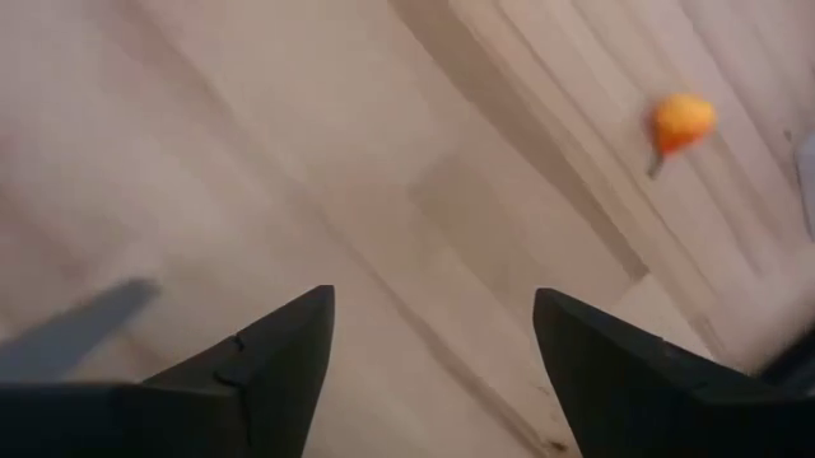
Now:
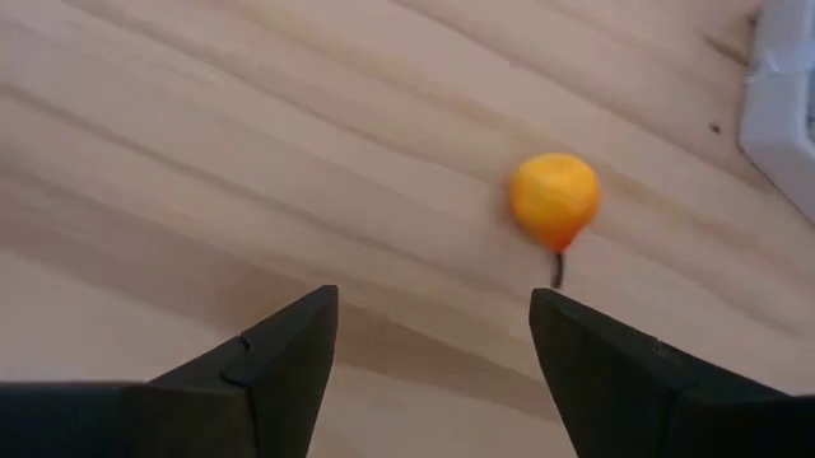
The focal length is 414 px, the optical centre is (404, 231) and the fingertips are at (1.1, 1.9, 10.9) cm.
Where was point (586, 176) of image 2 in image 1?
[706, 113]
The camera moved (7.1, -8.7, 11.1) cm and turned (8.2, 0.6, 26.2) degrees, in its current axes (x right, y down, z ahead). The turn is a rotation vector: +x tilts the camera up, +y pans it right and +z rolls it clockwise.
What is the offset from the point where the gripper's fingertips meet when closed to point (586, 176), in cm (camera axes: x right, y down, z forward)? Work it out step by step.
Same point in image 1: (706, 113)
Lens distortion: small
Without the rotation = (706, 113) rotated by (-8.2, -0.6, -26.2) degrees = (619, 62)
Shift in y = 62 − 176 = -114 px
Pixels from centre = 62 − 231 = -169 px
Depth = (focal length × move down − pixels from centre × move ahead) ÷ shift = (414 × (-8.7) − (-169) × 11.1) ÷ (-114) = (-3601.8 − (-1875.9)) ÷ (-114) = -1725.9 ÷ (-114) = 15.1 cm
Right of the camera = (x − centre x) × depth ÷ focal length = (586 − 404) × 15.1 ÷ 414 = 6.6 cm
Down from the camera = (y − centre y) × depth ÷ focal length = (176 − 231) × 15.1 ÷ 414 = -2.0 cm
From the fingertips = (right, down, depth) − fingertips = (6.6, -2.0, 15.1) − (1.1, 1.9, 10.9) = (5.5, -3.9, 4.2) cm
Is that point where the fingertips would close? no
